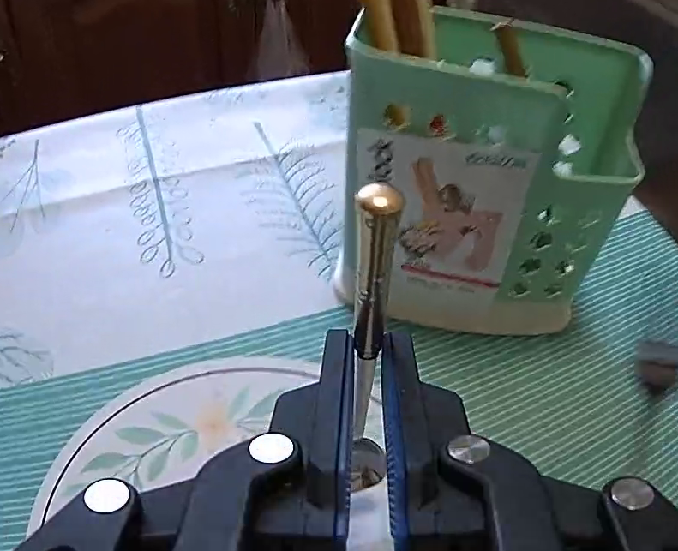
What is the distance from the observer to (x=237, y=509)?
0.068m

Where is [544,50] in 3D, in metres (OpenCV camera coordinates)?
(0.092, -0.099, 0.207)

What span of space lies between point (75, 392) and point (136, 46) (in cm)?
60.6

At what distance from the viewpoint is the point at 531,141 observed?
0.586 feet

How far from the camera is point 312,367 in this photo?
0.253 metres

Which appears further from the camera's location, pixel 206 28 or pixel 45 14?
pixel 206 28

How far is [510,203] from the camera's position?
0.201 meters

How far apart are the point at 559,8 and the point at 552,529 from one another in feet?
2.479

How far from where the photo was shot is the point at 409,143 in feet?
0.623

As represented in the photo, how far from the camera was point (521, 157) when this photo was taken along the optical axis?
0.604 ft

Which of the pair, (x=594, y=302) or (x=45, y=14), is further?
(x=45, y=14)

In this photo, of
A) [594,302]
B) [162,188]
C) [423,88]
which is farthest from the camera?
[162,188]

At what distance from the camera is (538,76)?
0.711 ft

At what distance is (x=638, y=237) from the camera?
12.53 inches

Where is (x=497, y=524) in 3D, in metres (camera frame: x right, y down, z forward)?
(0.021, 0.035, 0.065)

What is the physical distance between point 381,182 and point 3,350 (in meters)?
0.217

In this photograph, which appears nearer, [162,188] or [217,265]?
[217,265]

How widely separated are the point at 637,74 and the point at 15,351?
0.338 metres

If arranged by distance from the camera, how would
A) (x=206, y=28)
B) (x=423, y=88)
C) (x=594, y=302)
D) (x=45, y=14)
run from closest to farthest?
(x=423, y=88) → (x=594, y=302) → (x=45, y=14) → (x=206, y=28)

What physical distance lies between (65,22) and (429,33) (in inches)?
24.53

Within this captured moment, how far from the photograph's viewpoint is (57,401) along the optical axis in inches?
9.01

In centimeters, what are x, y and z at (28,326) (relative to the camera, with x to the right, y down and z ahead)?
(-17.0, 3.2, 25.4)

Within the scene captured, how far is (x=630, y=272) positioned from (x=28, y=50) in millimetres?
747
